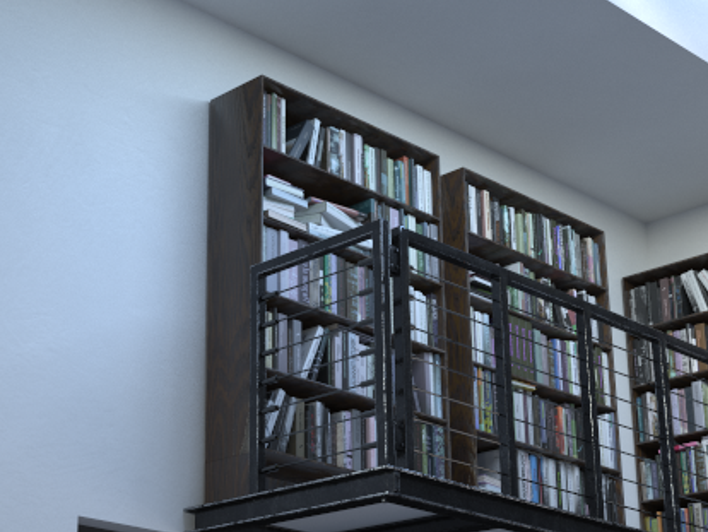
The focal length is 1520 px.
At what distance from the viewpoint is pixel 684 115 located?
7014mm

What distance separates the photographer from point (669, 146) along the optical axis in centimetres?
731

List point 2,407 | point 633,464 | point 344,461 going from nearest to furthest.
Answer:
point 2,407 < point 344,461 < point 633,464

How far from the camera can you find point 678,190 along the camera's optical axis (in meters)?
7.80

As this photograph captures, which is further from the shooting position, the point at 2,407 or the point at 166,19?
the point at 166,19

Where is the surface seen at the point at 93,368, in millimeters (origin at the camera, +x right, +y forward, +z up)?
(-892, 5126, -351)

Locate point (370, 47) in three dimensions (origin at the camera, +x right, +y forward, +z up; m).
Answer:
(0.06, 6.34, 0.90)

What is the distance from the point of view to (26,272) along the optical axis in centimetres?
502

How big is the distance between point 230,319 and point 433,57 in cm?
161

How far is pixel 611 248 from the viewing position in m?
7.86

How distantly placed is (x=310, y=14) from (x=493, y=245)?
51.1 inches

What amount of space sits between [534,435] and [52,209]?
93.9 inches

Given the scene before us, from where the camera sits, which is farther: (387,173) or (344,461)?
(387,173)

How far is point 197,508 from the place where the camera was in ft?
17.1

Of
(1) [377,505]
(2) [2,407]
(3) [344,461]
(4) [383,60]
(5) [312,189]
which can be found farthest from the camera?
(4) [383,60]

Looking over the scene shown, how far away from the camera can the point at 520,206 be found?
22.8 ft

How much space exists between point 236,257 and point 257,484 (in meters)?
0.91

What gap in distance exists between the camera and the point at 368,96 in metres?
6.69

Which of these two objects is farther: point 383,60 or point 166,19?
point 383,60

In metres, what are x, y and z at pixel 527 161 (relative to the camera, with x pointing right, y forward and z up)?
(0.82, 7.42, 0.49)

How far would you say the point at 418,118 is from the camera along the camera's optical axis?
6.92 m

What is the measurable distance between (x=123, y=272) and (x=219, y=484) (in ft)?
2.71

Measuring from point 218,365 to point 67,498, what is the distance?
0.83 metres
